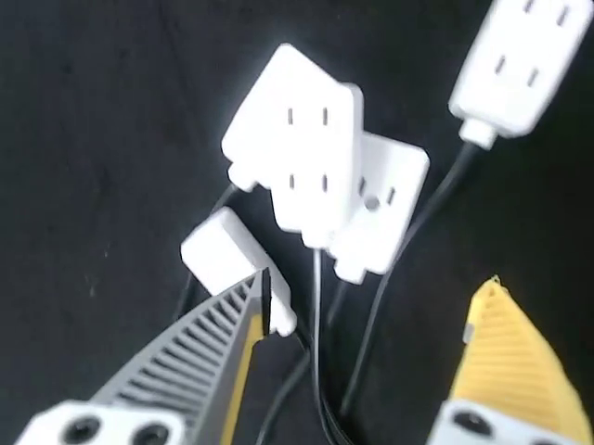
### Estimate the camera's range to pixel (515, 328).
4.0 inches

### Give me the range from the camera to the small white block at (227, 260).
6.6 inches

### So how far away from us is pixel (41, 314) in this picture?
8.6 inches

### Is it pixel (419, 284) or pixel (506, 116) that's farther from the camera?
pixel (419, 284)

### Between pixel (506, 116) and the small white block at (227, 260), what's the distance?
4.6 inches

### Estimate the camera's range to pixel (371, 129).
7.1 inches

### Pixel (356, 270) is how far from the camera?
6.8 inches

